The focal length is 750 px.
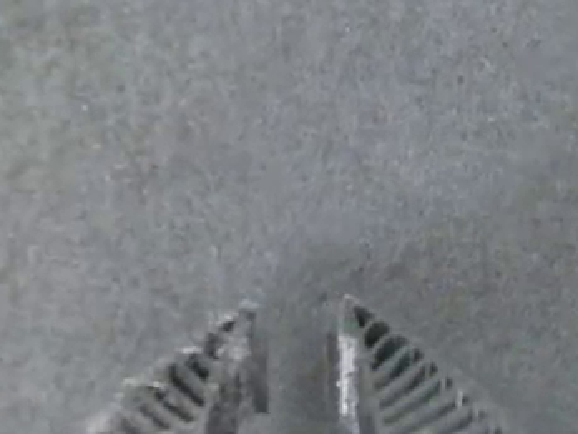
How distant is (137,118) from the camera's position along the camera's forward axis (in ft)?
0.46

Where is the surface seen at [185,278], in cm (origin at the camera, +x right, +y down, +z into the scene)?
(-1.9, 1.1, 13.9)

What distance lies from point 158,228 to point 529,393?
77 mm

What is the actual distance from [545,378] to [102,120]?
0.10 metres

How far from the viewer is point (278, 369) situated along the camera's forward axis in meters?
0.14

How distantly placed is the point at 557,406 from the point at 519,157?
0.05m

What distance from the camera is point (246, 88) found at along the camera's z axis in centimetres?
14.0

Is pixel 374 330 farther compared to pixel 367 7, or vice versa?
pixel 367 7

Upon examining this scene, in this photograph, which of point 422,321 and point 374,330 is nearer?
point 374,330

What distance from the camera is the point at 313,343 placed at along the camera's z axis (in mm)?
140

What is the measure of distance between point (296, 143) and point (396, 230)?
0.081 feet

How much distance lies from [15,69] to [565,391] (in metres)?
0.12

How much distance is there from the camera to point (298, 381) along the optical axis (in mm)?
140

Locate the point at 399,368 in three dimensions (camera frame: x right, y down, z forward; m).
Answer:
(0.016, 0.022, 0.111)

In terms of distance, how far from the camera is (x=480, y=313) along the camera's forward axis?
142mm

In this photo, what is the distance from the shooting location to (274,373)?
5.50 inches

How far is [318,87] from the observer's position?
14.0 centimetres

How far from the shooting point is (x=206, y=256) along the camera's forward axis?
0.14 meters

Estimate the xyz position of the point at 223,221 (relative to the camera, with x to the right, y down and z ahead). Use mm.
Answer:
(-12, 1, 140)

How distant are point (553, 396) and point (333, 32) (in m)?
0.08
